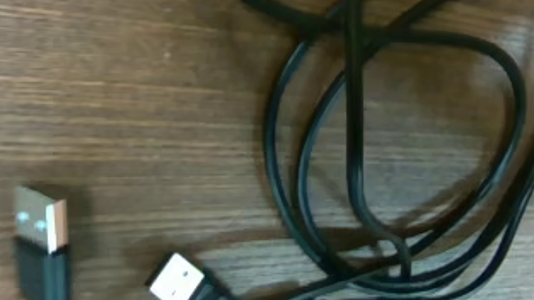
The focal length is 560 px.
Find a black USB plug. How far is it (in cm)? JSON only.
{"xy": [41, 251], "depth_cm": 12.7}
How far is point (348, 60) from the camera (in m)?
0.146
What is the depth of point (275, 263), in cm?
16.6
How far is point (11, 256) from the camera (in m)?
0.132
